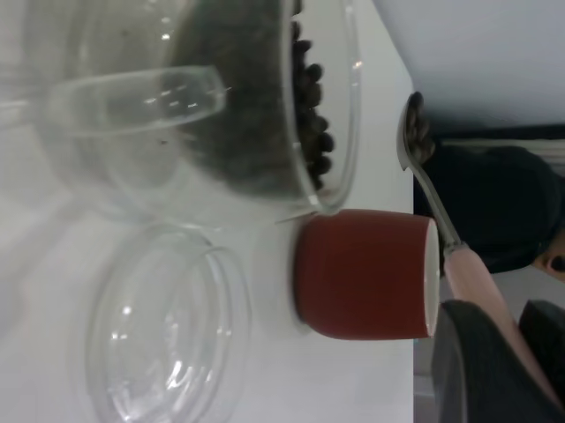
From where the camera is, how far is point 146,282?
21.5 cm

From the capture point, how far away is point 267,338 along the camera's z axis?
0.326m

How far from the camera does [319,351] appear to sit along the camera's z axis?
0.419m

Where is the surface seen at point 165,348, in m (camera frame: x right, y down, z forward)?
(-0.051, 0.055, 0.227)

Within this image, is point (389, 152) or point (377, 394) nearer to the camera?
point (377, 394)

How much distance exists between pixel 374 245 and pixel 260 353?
0.099 metres

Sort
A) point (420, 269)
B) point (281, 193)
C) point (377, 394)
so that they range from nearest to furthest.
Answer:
point (281, 193) < point (420, 269) < point (377, 394)

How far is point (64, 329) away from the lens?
0.577ft

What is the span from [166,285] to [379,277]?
15.5 cm

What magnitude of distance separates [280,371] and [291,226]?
0.094 meters

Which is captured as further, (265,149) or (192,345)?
(192,345)

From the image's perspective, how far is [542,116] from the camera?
115.6 centimetres

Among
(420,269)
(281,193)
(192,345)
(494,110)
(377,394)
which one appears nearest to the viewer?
(281,193)

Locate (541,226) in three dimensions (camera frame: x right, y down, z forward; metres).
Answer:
(0.526, 0.019, 1.135)

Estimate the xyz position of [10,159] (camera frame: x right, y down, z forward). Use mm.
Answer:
(-79, -17, 155)

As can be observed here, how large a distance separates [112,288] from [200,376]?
8.0cm

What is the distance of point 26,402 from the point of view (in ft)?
0.534

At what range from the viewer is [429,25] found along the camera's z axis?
0.774 metres

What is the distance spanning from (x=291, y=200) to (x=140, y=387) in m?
0.100

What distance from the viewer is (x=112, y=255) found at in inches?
7.71

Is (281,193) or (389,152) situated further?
(389,152)

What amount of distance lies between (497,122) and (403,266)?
3.209ft

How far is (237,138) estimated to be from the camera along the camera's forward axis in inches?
6.52
